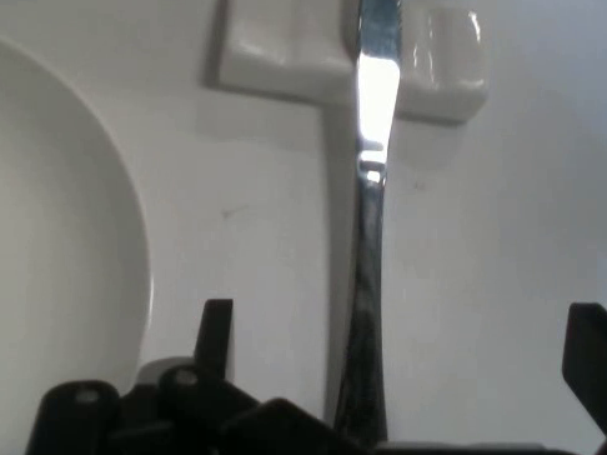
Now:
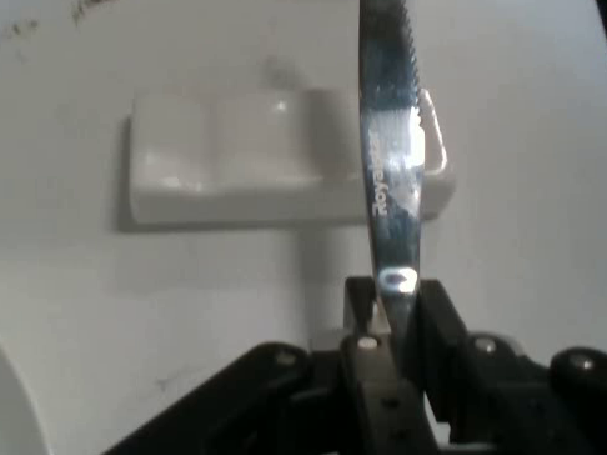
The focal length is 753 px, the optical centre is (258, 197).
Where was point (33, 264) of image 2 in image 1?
[133, 100]
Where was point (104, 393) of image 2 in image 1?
[181, 210]
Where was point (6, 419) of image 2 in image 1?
[115, 207]
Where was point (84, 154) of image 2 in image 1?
[183, 18]
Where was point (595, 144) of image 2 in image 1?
[606, 88]
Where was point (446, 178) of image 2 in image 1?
[482, 90]
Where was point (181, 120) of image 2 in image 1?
[273, 2]
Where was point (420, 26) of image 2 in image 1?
out of view
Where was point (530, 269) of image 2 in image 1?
[534, 177]
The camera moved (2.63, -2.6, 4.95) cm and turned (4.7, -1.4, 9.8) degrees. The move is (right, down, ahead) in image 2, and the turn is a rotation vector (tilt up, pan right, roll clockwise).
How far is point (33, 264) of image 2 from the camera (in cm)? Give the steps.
In image 1: (133, 100)
Lens distortion: small
Without the rotation = (133, 100) rotated by (-4.7, 1.4, -9.8) degrees = (143, 183)
Shift in x = 143 - 33 = 110 px
Pixels from centre = 143 - 258 = -115 px
Depth = (focal length · move right - pixels from centre · move ahead) / shift = (753 · 2.63 - (-115) · 4.95) / 110 = (1980.39 - (-569.25)) / 110 = 2549.64 / 110 = 23.2 cm
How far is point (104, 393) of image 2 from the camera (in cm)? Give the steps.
In image 1: (181, 210)
Lens distortion: small
Without the rotation = (181, 210) rotated by (-4.7, 1.4, -9.8) degrees = (208, 283)
Shift in y = 283 - 393 = -110 px
Pixels from centre = 283 - 197 = 86 px
Depth = (focal length · move down - pixels from centre · move ahead) / shift = (753 · (-2.6) - 86 · 4.95) / (-110) = (-1957.8 - 425.7) / (-110) = -2383.5 / (-110) = 21.7 cm
